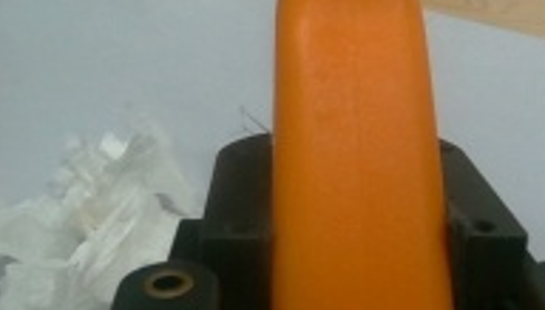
Along the camera's viewing axis, the point at (344, 254) is 7.6 cm out.
Of the two, the point at (217, 112) and the point at (302, 24), the farther is the point at (217, 112).
The scene depth at the point at (373, 237) is 7.7 cm.
Comparing how far the point at (537, 177) and the point at (18, 120) are from the camera, the farther is the point at (18, 120).
